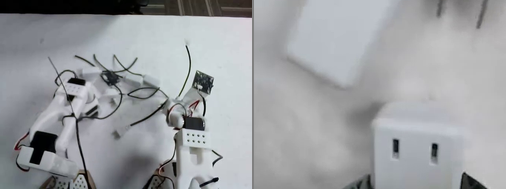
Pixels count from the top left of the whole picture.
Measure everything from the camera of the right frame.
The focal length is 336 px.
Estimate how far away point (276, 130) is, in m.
0.111
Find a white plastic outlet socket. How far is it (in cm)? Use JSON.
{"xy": [416, 158], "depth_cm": 10.1}
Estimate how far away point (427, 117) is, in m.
0.103
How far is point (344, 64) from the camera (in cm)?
9.5
